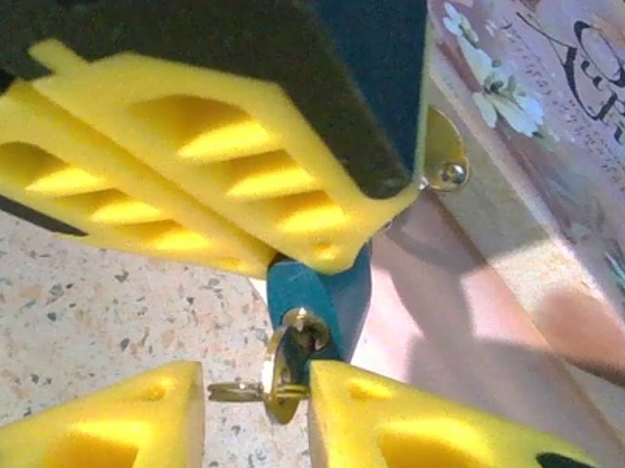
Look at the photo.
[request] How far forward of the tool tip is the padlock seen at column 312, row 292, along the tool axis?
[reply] 0.7cm
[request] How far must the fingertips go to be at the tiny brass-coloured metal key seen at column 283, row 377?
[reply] 0.6cm
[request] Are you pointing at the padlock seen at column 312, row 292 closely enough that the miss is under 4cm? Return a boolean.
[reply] True
